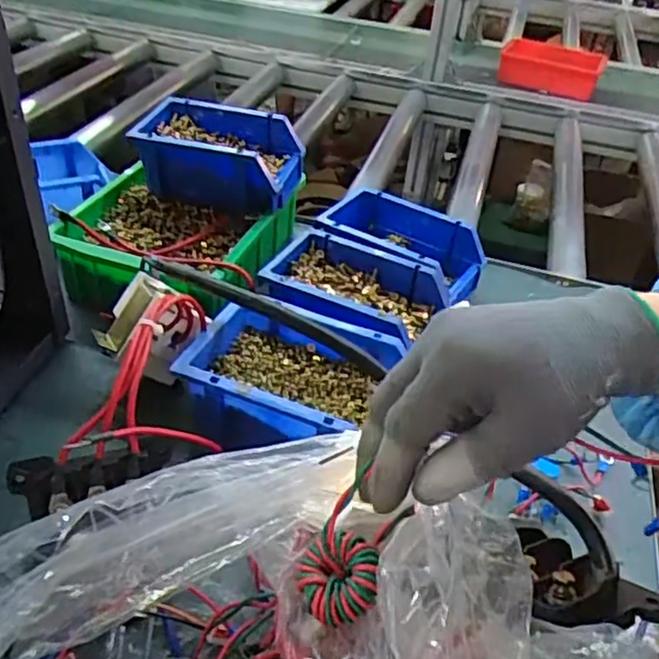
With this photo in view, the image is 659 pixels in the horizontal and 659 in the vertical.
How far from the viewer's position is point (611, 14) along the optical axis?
1850mm

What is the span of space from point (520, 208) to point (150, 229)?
1.78 meters

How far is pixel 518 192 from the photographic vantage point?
2155 millimetres

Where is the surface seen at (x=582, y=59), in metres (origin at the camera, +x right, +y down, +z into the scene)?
(0.486, -0.517, 1.259)

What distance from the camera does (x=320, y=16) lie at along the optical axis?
1478mm

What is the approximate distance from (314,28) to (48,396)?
1.10 meters

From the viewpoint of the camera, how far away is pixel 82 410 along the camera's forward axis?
1.806ft

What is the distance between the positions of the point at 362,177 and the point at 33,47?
2.581ft

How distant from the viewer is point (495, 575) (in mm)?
321

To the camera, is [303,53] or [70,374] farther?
[303,53]

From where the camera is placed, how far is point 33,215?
1.724 feet

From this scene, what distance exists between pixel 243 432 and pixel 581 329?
0.34 m

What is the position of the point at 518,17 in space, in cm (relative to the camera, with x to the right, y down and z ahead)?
(55.0, -90.8, 191.0)

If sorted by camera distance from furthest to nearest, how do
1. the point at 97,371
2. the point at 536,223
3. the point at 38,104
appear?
the point at 536,223 → the point at 38,104 → the point at 97,371

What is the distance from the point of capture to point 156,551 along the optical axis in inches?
13.91

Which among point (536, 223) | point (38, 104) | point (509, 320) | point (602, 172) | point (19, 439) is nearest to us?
point (509, 320)

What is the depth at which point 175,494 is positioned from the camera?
34.6 centimetres

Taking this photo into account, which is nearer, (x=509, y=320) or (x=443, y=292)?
(x=509, y=320)

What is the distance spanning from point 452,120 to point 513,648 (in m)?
1.16

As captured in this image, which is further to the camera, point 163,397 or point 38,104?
point 38,104

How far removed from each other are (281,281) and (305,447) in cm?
25.2

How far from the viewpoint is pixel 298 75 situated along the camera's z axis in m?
1.29

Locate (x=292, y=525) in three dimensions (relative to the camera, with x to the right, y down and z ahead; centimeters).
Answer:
(-2.0, 10.6, 35.5)
